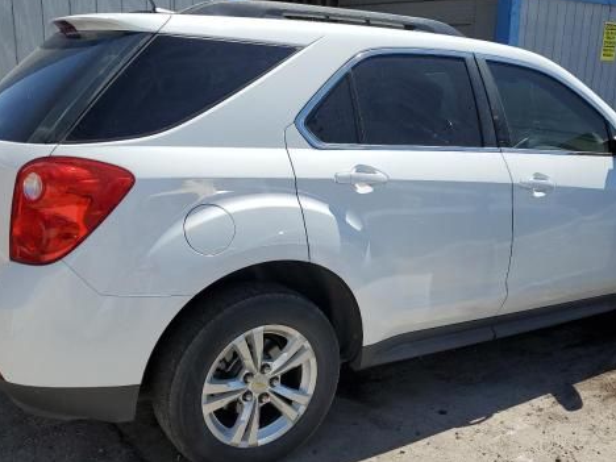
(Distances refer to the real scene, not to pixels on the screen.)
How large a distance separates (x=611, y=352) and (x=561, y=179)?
139cm

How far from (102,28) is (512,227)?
2.06 metres

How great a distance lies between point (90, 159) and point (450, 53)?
1842 mm

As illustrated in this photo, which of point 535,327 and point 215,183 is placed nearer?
point 215,183

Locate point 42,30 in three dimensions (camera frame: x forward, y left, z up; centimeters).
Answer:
(551, 205, 154)

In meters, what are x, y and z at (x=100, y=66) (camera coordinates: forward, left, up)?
(2.62, 0.76, 0.61)

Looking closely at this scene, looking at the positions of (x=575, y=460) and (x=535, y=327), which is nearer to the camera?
(x=575, y=460)

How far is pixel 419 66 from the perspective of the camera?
329cm

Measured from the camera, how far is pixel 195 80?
2.69 m

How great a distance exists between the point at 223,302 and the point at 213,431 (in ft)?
1.74

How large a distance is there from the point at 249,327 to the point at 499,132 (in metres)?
1.63

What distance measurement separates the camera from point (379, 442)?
322 cm

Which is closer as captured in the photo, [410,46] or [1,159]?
[1,159]

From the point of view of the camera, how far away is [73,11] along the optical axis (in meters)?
5.57

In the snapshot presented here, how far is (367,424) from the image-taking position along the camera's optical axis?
133 inches

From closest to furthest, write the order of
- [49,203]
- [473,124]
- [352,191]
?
[49,203], [352,191], [473,124]

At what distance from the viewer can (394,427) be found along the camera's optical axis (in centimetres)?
336

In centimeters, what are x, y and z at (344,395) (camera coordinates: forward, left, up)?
(367, -19, -86)

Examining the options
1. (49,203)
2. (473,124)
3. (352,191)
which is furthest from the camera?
(473,124)

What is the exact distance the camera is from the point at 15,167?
249cm

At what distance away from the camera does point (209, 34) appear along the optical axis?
276 centimetres

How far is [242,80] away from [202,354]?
1.06 metres

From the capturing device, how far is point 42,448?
3.08 meters
